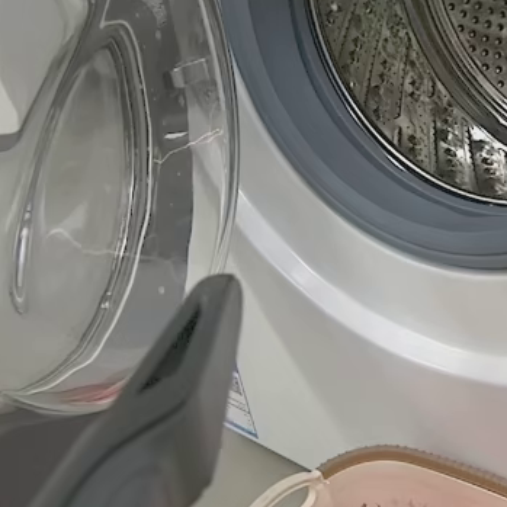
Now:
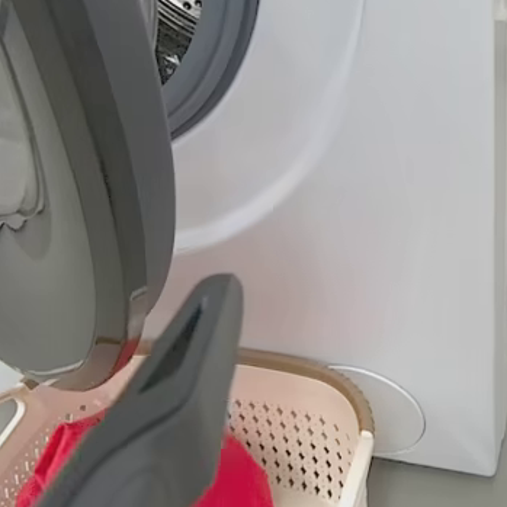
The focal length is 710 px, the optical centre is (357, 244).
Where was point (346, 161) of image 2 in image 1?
out of view
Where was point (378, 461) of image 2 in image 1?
out of view
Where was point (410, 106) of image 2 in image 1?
out of view
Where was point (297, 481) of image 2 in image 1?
out of view
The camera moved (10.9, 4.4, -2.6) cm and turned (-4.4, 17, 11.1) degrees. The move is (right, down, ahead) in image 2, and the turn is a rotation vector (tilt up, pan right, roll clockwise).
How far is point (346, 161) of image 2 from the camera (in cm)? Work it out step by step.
Same point in image 1: out of view, so can't triangulate
Depth: about 45.9 cm
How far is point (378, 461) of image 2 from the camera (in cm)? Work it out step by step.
Same point in image 1: out of view, so can't triangulate
Depth: about 66.9 cm
